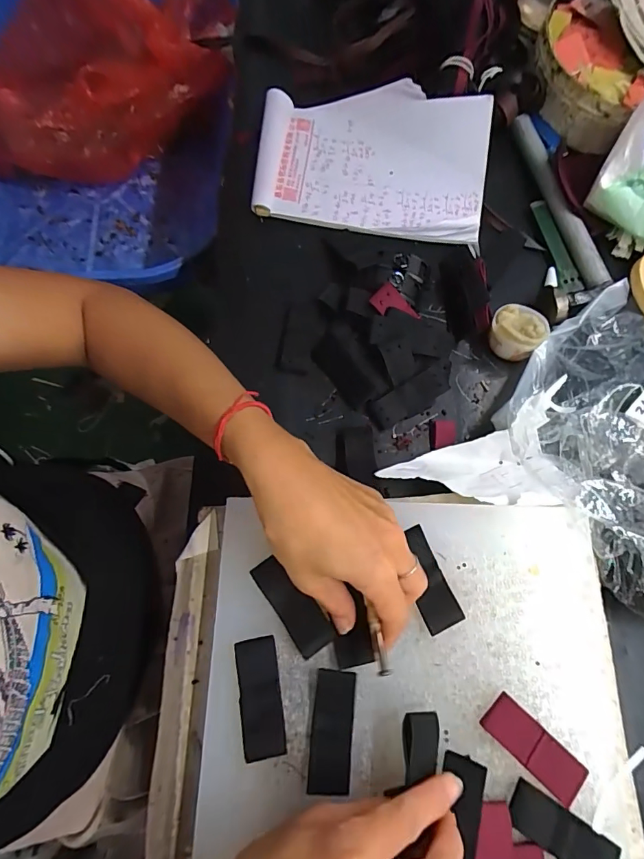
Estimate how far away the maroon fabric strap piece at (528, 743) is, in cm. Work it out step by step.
Opposite edges: (490, 706), (579, 791)
Actual size ≈ 7.6 cm
Size in pixels = sqrt((579 - 490)^2 + (791 - 706)^2) = 123 px
Focal length ≈ 440 px
Depth = focal length * actual size / size in pixels = 440 * 7.6 / 123 = 27.2 cm
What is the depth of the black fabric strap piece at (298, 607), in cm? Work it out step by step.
Opposite edges: (263, 560), (322, 649)
Actual size ≈ 7.0 cm
Size in pixels = sqrt((322 - 263)^2 + (649 - 560)^2) = 107 px
Depth = focal length * actual size / size in pixels = 440 * 7.0 / 107 = 28.8 cm
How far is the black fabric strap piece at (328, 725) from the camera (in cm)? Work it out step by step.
Opposite edges: (335, 670), (327, 797)
Actual size ≈ 7.8 cm
Size in pixels = sqrt((335 - 327)^2 + (797 - 670)^2) = 127 px
Depth = focal length * actual size / size in pixels = 440 * 7.8 / 127 = 27.0 cm
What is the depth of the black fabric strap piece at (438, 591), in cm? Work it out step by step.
Opposite edges: (406, 529), (454, 626)
Actual size ≈ 7.3 cm
Size in pixels = sqrt((454 - 406)^2 + (626 - 529)^2) = 108 px
Depth = focal length * actual size / size in pixels = 440 * 7.3 / 108 = 29.7 cm
